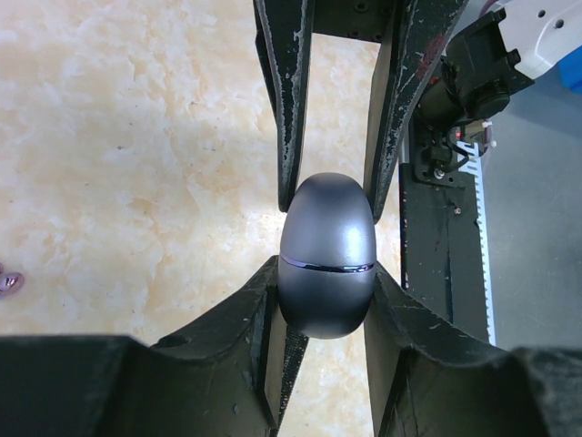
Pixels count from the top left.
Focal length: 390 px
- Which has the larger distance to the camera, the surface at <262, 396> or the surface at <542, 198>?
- The more distant is the surface at <542, 198>.
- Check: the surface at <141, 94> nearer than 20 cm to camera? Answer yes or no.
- No.
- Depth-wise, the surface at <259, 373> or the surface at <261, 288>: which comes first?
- The surface at <259, 373> sits closer.
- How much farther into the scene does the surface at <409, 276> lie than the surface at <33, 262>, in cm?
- About 11.4 cm further away.
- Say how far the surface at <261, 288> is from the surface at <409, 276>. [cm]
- Around 36.5 cm, point to point.
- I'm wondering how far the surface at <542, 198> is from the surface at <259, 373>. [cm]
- 60.8 cm or so.
